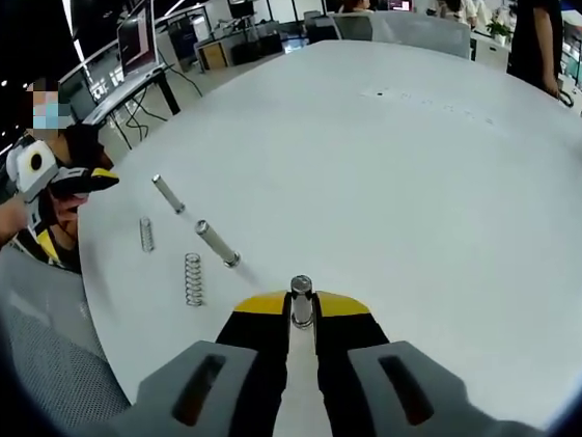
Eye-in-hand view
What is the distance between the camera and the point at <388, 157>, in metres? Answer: It's about 0.251m away.
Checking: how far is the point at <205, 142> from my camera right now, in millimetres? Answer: It's roughly 374mm from the lens.
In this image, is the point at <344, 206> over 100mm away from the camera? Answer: Yes.
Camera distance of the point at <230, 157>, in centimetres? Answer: I'd estimate 31.7cm.
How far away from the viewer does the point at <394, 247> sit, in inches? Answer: Estimated at 6.9in.
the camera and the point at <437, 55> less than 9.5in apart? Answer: No.
